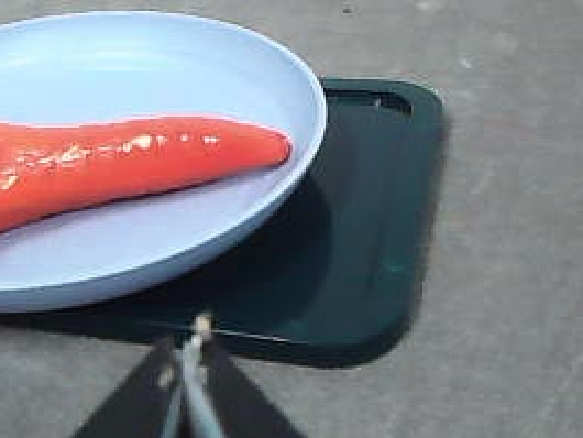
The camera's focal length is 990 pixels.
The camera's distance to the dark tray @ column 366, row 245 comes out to 33.8 cm.
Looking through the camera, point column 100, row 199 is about 34.3 cm away.
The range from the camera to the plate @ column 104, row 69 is 42.5 cm.
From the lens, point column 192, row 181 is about 35.2 cm away.
